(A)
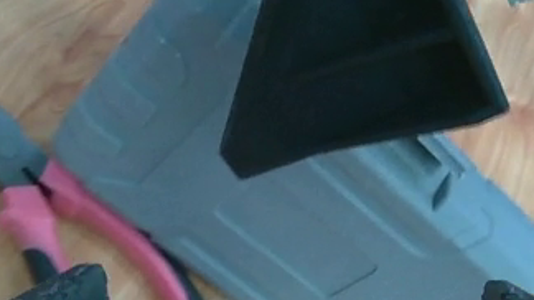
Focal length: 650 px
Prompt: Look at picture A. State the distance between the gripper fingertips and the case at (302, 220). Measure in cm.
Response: Around 11.0 cm.

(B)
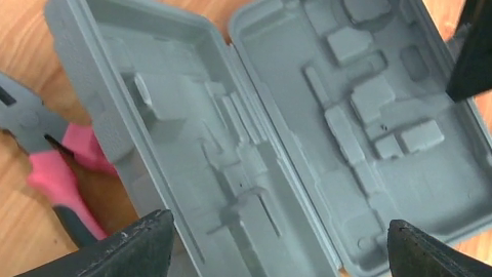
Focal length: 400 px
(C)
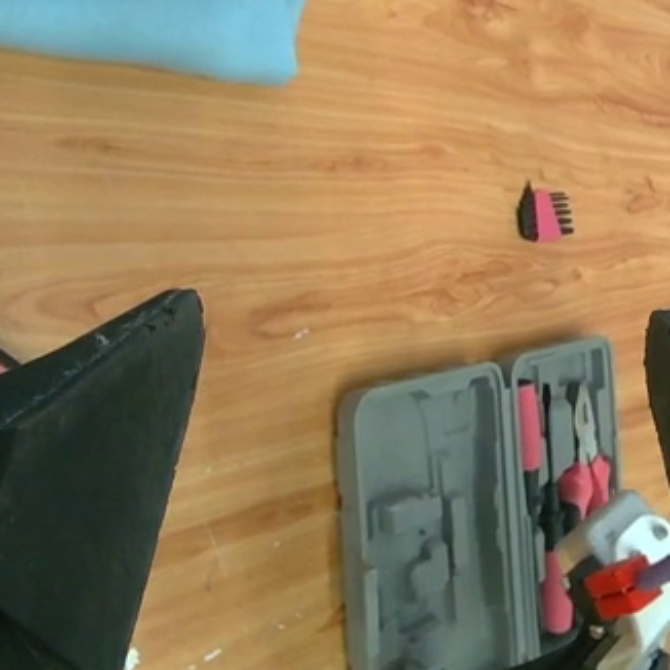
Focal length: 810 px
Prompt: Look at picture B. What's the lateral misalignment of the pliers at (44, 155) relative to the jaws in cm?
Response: 11.7 cm left.

